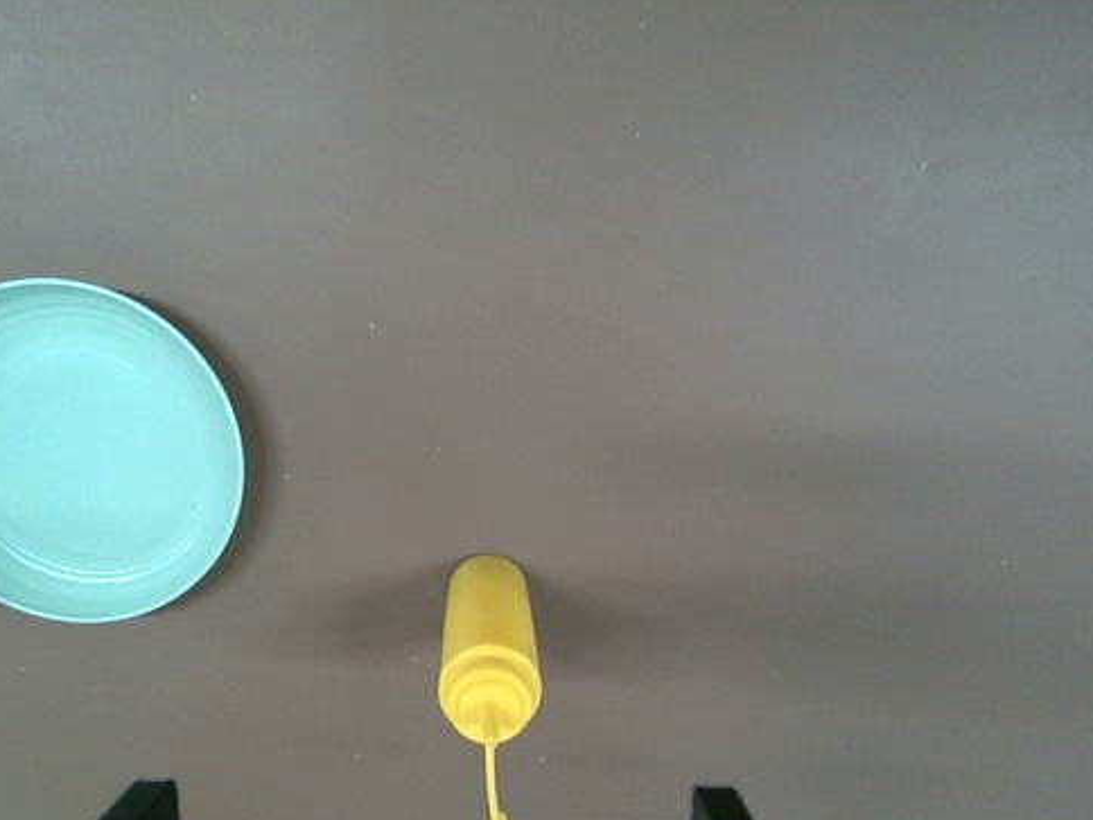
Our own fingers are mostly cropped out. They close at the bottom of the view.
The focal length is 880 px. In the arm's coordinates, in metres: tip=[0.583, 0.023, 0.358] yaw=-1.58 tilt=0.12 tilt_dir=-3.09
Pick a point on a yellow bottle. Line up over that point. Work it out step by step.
Yellow bottle: pixel (491, 687)
Spot straight below the gripper: (469, 444)
Error right in the image ≈ 0.010 m
Error up in the image ≈ -0.081 m
Image right, in the arm's axes = (cos(yaw), sin(yaw)) = (cos(-1.58), sin(-1.58)) = (-0.009, -1.000)
Image up, in the arm's axes = (-sin(yaw), cos(yaw)) = (1.000, -0.009)
Move = error right · image right + error up · image up = 0.010 · (-0.009, -1.000) + (-0.081) · (1.000, -0.009) = (-0.081, -0.009) m
New position = tip + move = (0.583, 0.023) + (-0.081, -0.009) = (0.502, 0.014) m
Length of the move = √((-0.081)² + (-0.009)²) = 0.081 m
Lined up already (within 0.02 m)? 0.081 ≥ 0.02, so no
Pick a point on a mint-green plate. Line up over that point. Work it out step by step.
Mint-green plate: pixel (66, 450)
Spot straight below the gripper: (469, 444)
Error right in the image ≈ -0.235 m
Error up in the image ≈ 0.002 m
Image right, in the arm's axes = (cos(yaw), sin(yaw)) = (cos(-1.58), sin(-1.58)) = (-0.009, -1.000)
Image up, in the arm's axes = (-sin(yaw), cos(yaw)) = (1.000, -0.009)
Move = error right · image right + error up · image up = -0.235 · (-0.009, -1.000) + 0.002 · (1.000, -0.009) = (0.004, 0.235) m
New position = tip + move = (0.583, 0.023) + (0.004, 0.235) = (0.587, 0.258) m
Length of the move = √(0.004² + 0.235²) = 0.235 m
Lined up already (within 0.02 m)? 0.235 ≥ 0.02, so no
